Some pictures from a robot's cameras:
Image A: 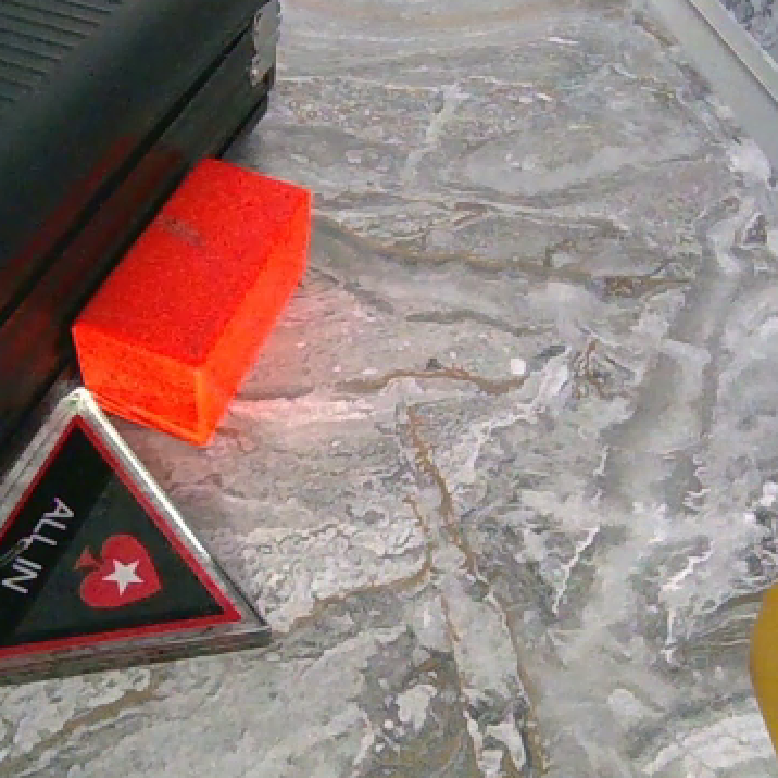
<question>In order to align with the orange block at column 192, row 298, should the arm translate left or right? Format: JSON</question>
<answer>{"result": "left"}</answer>
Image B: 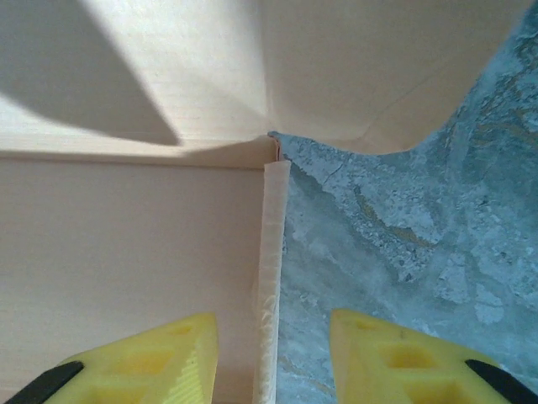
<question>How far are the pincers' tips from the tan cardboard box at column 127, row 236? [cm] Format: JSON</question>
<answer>{"result_cm": 7.9}</answer>
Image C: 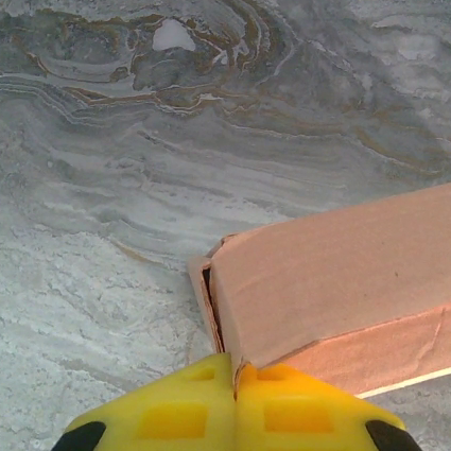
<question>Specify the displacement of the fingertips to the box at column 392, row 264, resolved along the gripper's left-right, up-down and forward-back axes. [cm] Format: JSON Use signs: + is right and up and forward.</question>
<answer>{"right_cm": 3.4, "up_cm": 2.5, "forward_cm": 0.9}</answer>
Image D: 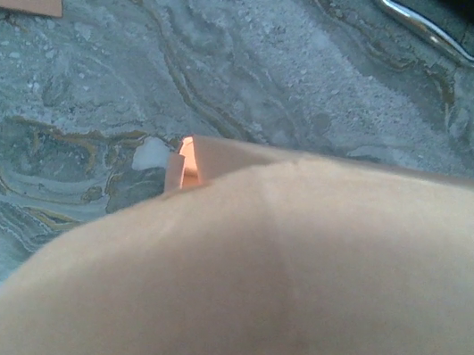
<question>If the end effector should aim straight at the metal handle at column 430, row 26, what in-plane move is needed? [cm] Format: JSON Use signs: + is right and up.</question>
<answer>{"right_cm": 12.9, "up_cm": 5.5}</answer>
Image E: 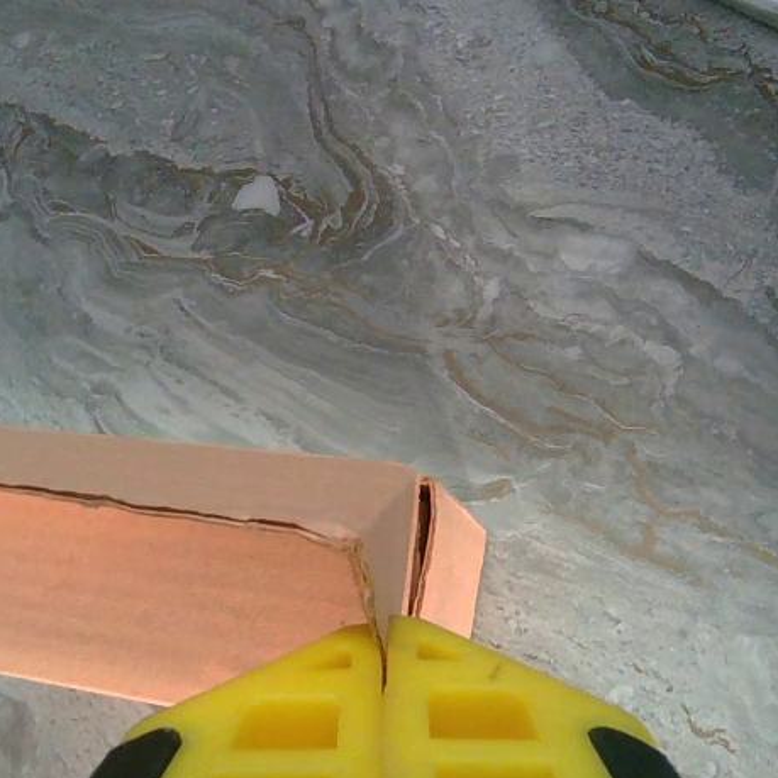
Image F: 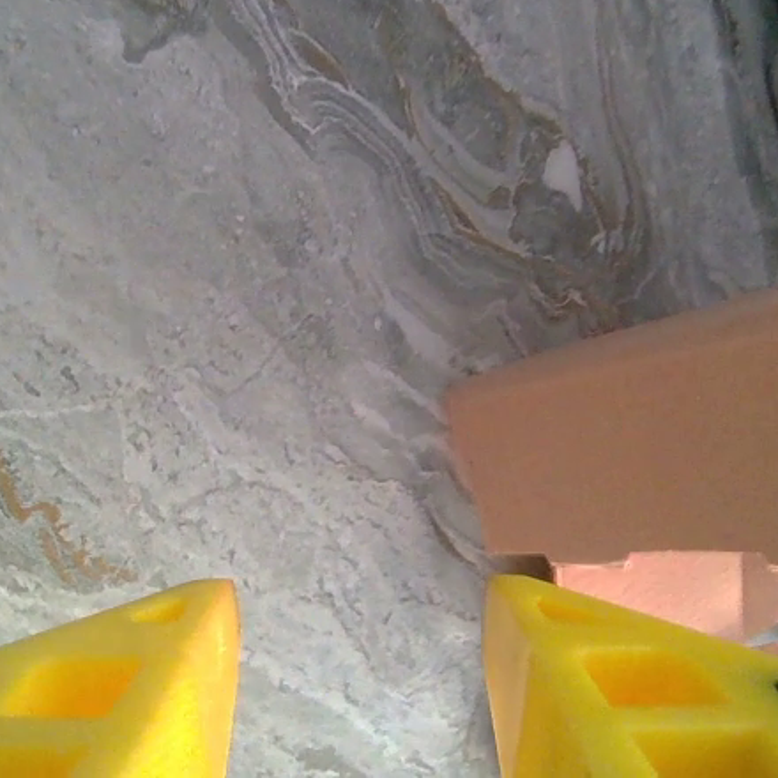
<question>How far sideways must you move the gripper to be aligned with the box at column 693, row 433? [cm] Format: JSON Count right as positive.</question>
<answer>{"right_cm": 6.5}</answer>
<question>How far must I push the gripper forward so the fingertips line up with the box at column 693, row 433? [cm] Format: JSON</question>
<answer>{"result_cm": 4.5}</answer>
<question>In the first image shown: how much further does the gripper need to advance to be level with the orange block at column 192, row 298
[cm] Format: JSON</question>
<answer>{"result_cm": 9.2}</answer>
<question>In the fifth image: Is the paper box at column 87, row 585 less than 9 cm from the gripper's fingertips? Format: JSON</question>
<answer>{"result": true}</answer>
